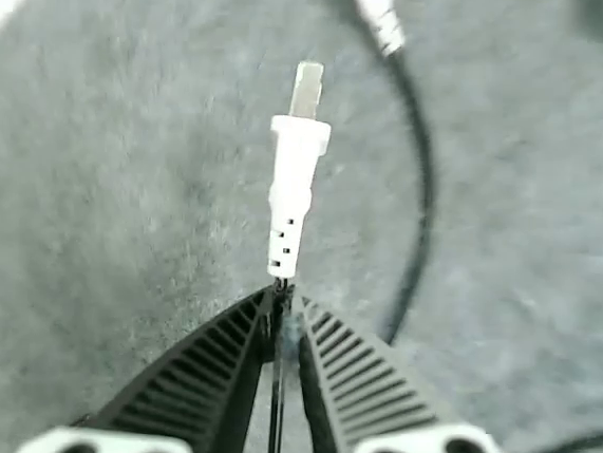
### Find the distance between point 476,42 and the camera. Report lengths in centimeters. Digits only.
18.9

### For this image, determine the depth of point 85,201. Report lengths in centimeters. Digits only.
23.9

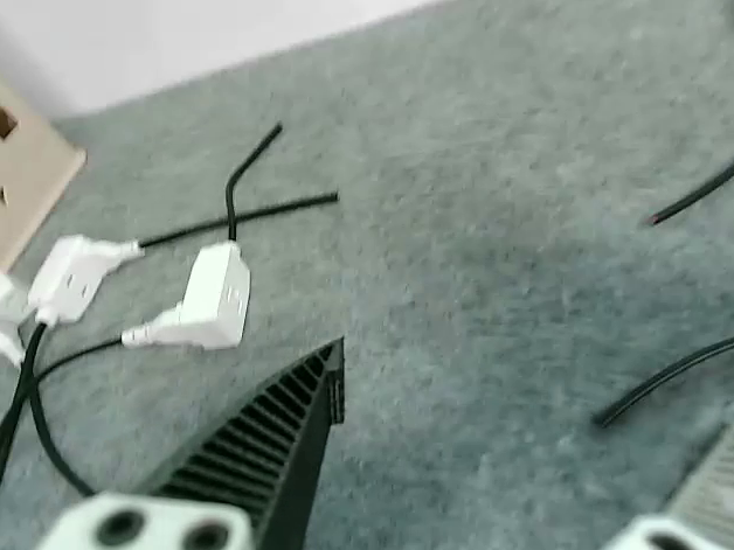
### Find the distance between the tan board at 23,182 and the camera. Report lengths in centimeters. Digits only.
39.1

### For this image, determine the depth of point 175,304. Report lengths in centimeters. Digits only.
29.5

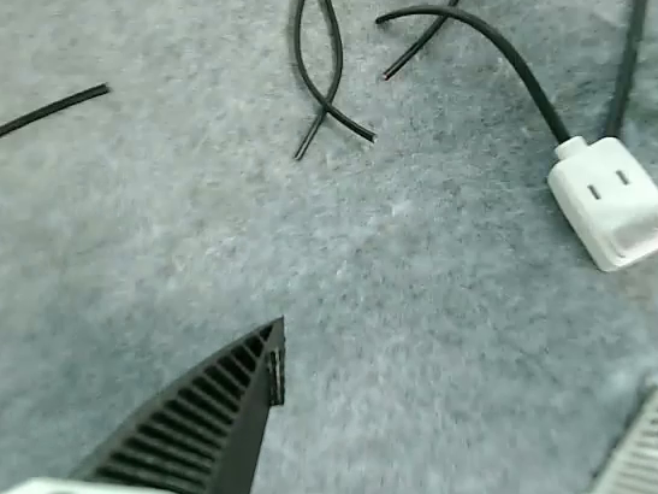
### Find the distance between point 482,271 and the camera. Report lengths in centimeters. Digits only.
23.9

### For this image, determine the depth of the socket at 616,203. Report lengths in centimeters. Digits only.
22.2

